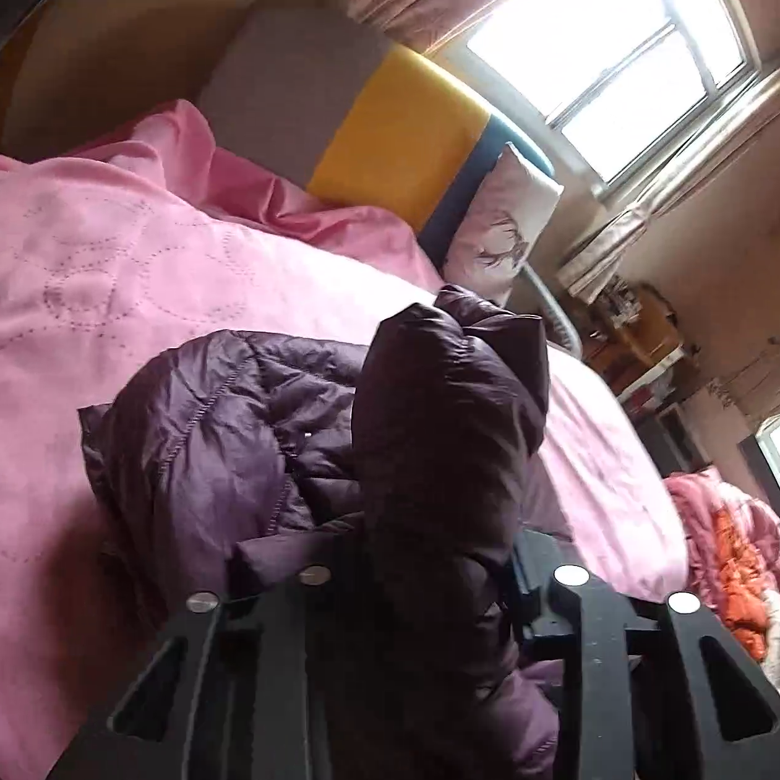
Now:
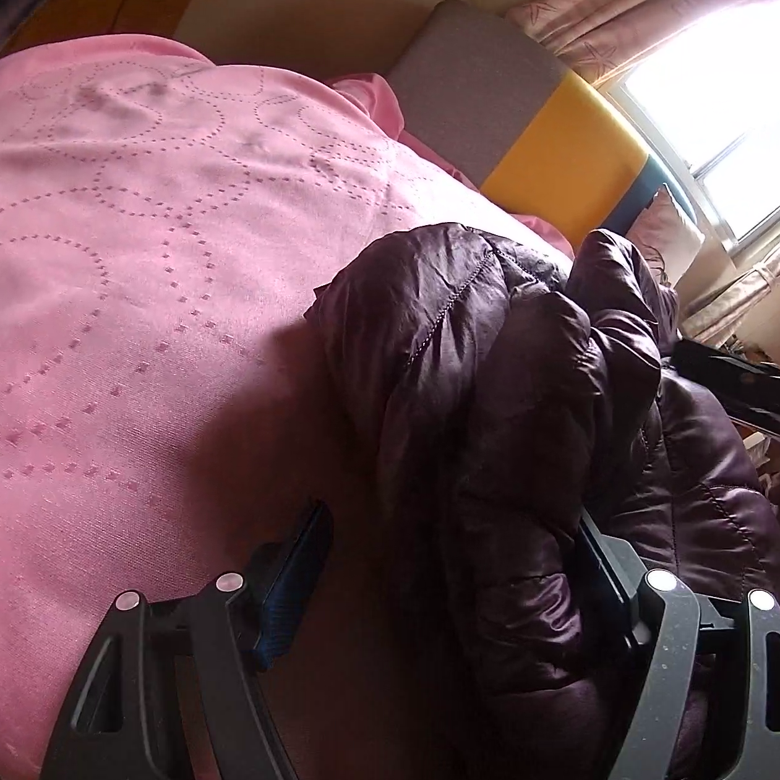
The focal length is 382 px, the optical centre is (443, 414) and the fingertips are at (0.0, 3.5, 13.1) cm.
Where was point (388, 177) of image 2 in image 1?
[117, 276]
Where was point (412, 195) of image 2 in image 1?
[139, 290]
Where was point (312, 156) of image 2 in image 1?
[46, 287]
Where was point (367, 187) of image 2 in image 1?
[89, 306]
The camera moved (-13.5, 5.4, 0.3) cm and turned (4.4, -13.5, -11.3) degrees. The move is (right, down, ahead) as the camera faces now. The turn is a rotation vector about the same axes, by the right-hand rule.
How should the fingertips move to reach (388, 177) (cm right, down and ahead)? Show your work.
Match in image 1: (117, 276)
Lens distortion: too large to triangulate
Depth by eye ≈ 26.3 cm
Right of the camera ≈ -4.5 cm
Down from the camera ≈ -19.1 cm
From the fingertips = (right, down, depth) - fingertips = (-4.5, -19.1, 26.3) - (0.0, 3.5, 13.1) = (-4.5, -22.6, 13.2) cm
Would the fingertips close on that exact spot? no
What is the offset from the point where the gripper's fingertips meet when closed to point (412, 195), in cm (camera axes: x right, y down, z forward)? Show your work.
Match in image 1: (139, 290)
Lens distortion: too large to triangulate
Depth by eye ≈ 27.1 cm
Right of the camera ≈ -2.5 cm
Down from the camera ≈ -17.6 cm
From the fingertips = (right, down, depth) - fingertips = (-2.5, -17.6, 27.1) - (0.0, 3.5, 13.1) = (-2.5, -21.1, 14.0) cm
Would the fingertips close on that exact spot? no
